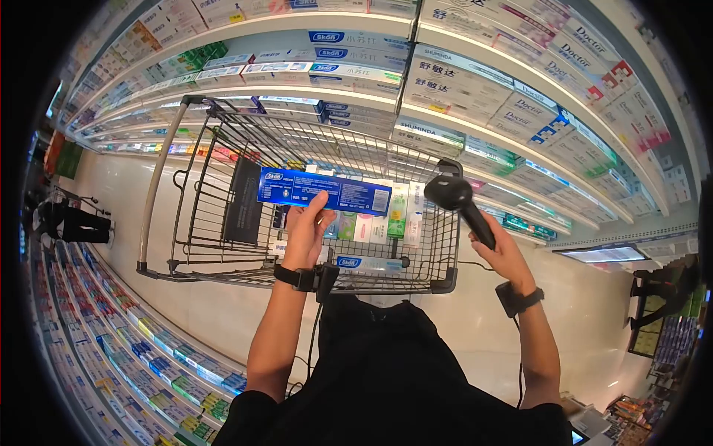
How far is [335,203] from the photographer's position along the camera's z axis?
37.6 centimetres

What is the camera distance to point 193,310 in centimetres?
120.3

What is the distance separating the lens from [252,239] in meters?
0.686

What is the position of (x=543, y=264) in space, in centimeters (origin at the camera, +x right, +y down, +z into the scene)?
(140.8, 26.9, 141.7)

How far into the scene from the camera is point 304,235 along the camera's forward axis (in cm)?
34.8

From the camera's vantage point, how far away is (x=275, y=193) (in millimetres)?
337

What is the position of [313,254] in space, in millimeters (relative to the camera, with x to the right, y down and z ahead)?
(-89, 38, 369)

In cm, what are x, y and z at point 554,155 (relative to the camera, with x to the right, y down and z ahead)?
(55.6, -22.4, 48.0)

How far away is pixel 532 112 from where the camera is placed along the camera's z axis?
0.374 meters

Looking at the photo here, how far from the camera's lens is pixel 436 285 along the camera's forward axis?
54.4 centimetres

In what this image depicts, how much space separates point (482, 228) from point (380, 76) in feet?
1.351

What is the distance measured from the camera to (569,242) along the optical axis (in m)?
0.998

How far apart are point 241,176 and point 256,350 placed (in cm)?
53.5

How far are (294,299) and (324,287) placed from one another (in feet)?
0.211

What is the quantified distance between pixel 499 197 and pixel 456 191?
730 mm

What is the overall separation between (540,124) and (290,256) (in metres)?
0.626

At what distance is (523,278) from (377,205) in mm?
288

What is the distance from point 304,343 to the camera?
768mm
